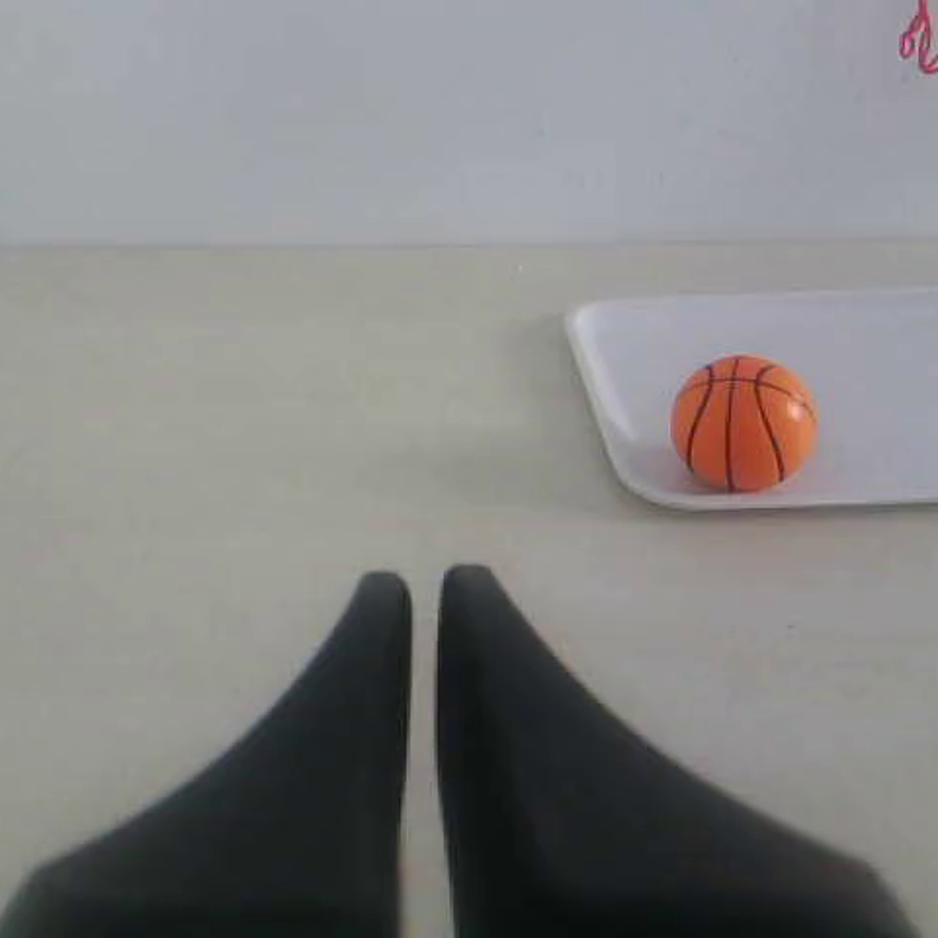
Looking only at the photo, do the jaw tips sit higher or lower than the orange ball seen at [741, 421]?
Lower.

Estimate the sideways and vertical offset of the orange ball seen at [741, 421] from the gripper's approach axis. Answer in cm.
13.0 centimeters to the right, 6.6 centimeters down.

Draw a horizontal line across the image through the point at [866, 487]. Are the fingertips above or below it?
Below.

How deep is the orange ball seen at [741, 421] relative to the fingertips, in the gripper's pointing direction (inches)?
10.8 inches.

